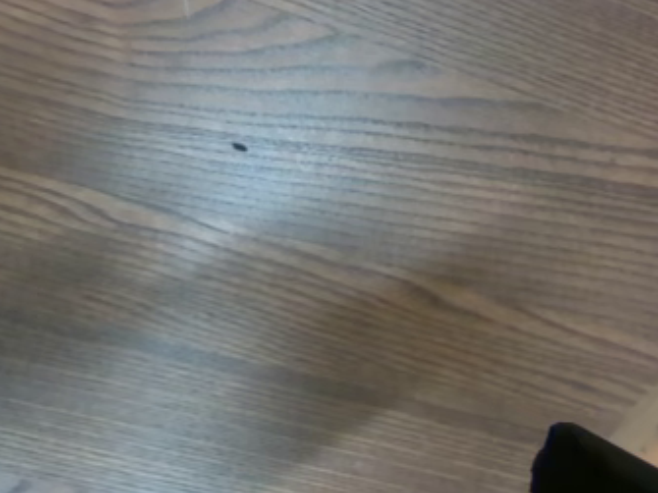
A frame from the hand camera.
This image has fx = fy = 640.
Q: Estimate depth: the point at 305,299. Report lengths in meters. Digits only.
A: 0.369
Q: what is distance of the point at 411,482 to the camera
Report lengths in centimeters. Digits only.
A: 40.4
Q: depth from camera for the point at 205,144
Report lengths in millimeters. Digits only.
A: 341
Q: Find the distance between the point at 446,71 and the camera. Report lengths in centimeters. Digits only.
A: 38.2
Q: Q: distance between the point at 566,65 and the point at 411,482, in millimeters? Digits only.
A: 269
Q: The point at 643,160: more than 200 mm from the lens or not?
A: yes
